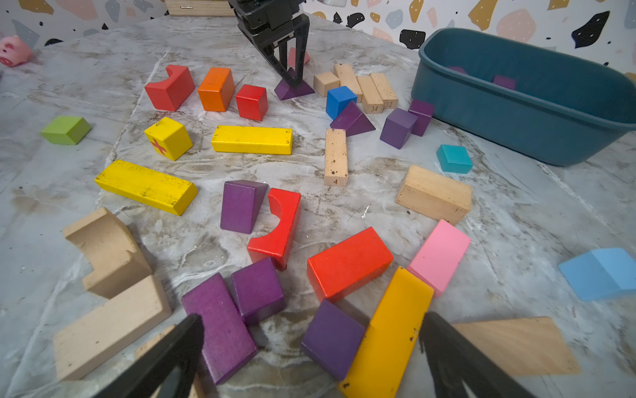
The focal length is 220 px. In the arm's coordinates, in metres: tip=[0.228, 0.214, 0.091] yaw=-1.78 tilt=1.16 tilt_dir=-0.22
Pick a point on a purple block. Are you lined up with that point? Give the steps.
Purple block: at (230, 349)
Where the gripper would land if lowered straight down: (312, 344)
Gap right in the picture: about -0.050 m
Gap up in the picture: about 0.000 m
Picture right, in the arm's axes = (cos(yaw), sin(yaw)) = (cos(-1.78), sin(-1.78)) = (-0.208, -0.978)
Picture up, in the arm's axes = (-sin(yaw), cos(yaw)) = (0.978, -0.208)
Move = gap right * picture right + gap up * picture up = -0.050 * (-0.208, -0.978) + 0.000 * (0.978, -0.208) = (0.010, 0.049) m
Goal = tip + move = (0.228, 0.214) + (0.010, 0.049) = (0.238, 0.263) m
Length of the move = sqrt(0.010^2 + 0.049^2) = 0.050 m
Lined up (within 0.02 m)? 0.050 >= 0.02, so no
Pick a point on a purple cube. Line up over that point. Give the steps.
Purple cube: at (334, 333)
Where the gripper would land if lowered straight down: (312, 344)
Gap right in the picture: about 0.013 m
Gap up in the picture: about 0.006 m
Picture right, in the arm's axes = (cos(yaw), sin(yaw)) = (cos(-1.78), sin(-1.78)) = (-0.208, -0.978)
Picture up, in the arm's axes = (-sin(yaw), cos(yaw)) = (0.978, -0.208)
Move = gap right * picture right + gap up * picture up = 0.013 * (-0.208, -0.978) + 0.006 * (0.978, -0.208) = (0.003, -0.014) m
Goal = tip + move = (0.228, 0.214) + (0.003, -0.014) = (0.231, 0.200) m
Length of the move = sqrt(0.003^2 + (-0.014)^2) = 0.014 m
Lined up already (within 0.02 m)? 0.014 < 0.02, so yes
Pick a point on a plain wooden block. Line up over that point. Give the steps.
Plain wooden block: at (431, 194)
Where the gripper would land if lowered straight down: (312, 344)
Gap right in the picture: about 0.108 m
Gap up in the picture: about 0.113 m
Picture right, in the arm's axes = (cos(yaw), sin(yaw)) = (cos(-1.78), sin(-1.78)) = (-0.208, -0.978)
Picture up, in the arm's axes = (-sin(yaw), cos(yaw)) = (0.978, -0.208)
Move = gap right * picture right + gap up * picture up = 0.108 * (-0.208, -0.978) + 0.113 * (0.978, -0.208) = (0.088, -0.129) m
Goal = tip + move = (0.228, 0.214) + (0.088, -0.129) = (0.316, 0.085) m
Length of the move = sqrt(0.088^2 + (-0.129)^2) = 0.156 m
Lined up already (within 0.02 m)? 0.156 >= 0.02, so no
